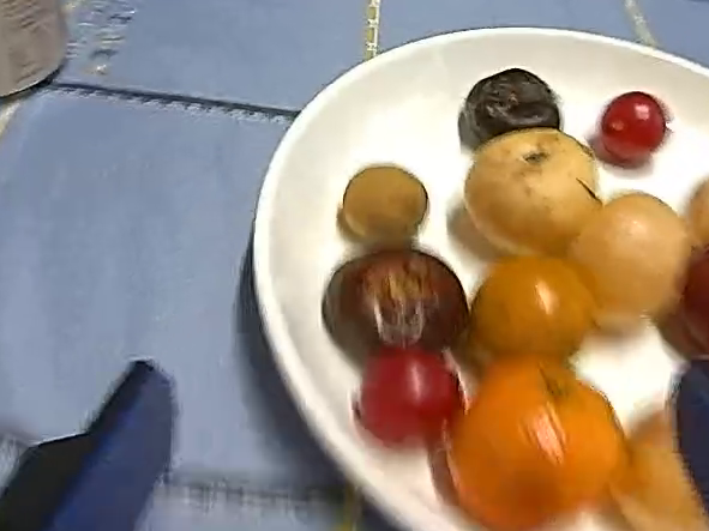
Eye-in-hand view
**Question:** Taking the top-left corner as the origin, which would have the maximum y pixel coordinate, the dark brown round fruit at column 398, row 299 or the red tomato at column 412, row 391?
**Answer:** The red tomato.

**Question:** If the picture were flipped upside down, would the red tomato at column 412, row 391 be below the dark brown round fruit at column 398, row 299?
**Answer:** No.

